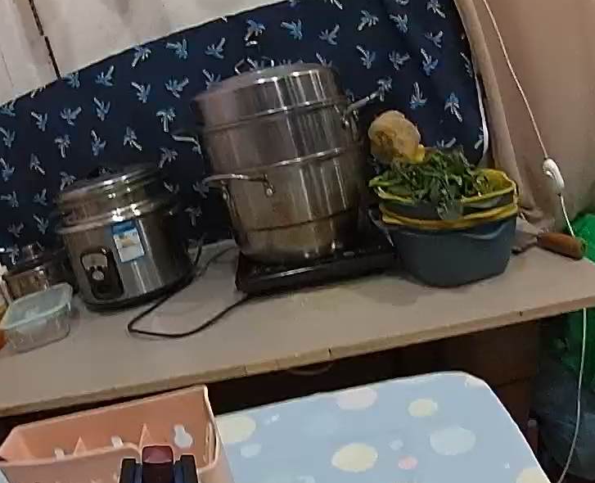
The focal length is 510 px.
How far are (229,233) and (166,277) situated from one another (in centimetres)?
33.2

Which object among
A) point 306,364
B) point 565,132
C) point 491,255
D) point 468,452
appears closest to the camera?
point 468,452

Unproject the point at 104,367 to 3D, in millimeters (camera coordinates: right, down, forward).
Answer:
(-301, 194, 736)

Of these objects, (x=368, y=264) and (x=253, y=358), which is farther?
(x=368, y=264)

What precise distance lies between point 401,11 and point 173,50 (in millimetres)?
533

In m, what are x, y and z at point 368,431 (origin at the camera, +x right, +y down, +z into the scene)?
(0.084, 0.201, 0.525)

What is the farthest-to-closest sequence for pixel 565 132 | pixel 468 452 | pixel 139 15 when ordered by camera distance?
pixel 139 15 → pixel 565 132 → pixel 468 452

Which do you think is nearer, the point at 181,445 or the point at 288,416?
the point at 181,445

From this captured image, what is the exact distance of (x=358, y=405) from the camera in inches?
22.66

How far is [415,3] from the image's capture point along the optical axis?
1.092 metres

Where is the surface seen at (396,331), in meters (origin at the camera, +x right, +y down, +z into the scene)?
(0.138, 0.117, 0.682)

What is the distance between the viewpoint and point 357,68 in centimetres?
115.9

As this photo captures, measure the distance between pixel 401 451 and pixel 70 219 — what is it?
29.86 inches

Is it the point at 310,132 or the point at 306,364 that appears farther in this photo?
the point at 310,132

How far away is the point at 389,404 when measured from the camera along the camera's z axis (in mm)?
571

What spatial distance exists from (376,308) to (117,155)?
0.753 meters

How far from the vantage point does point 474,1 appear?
3.238 ft

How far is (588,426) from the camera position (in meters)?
0.864

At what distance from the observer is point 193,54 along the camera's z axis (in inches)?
43.99

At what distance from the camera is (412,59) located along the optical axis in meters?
1.100

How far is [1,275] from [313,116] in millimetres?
879

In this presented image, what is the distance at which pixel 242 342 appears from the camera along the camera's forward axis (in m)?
0.730

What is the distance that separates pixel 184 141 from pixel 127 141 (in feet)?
0.455
